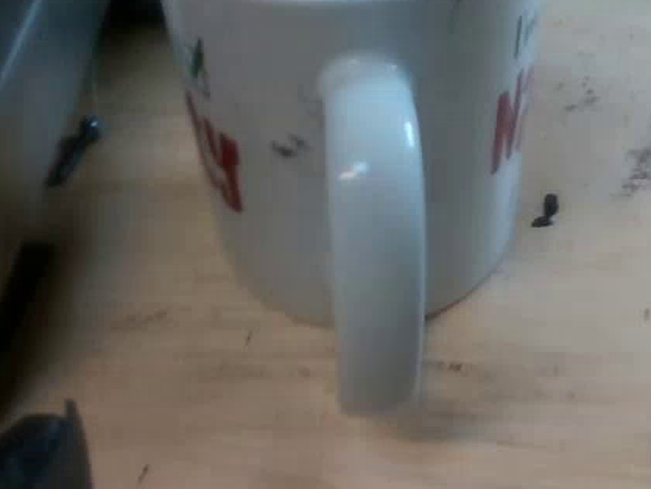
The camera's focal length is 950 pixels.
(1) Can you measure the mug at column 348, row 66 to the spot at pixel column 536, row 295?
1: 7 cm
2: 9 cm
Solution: 2
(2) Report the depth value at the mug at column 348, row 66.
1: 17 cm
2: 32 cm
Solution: 1
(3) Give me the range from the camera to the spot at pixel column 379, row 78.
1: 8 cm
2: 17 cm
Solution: 2
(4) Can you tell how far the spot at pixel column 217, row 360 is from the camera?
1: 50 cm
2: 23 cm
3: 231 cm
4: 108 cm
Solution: 2
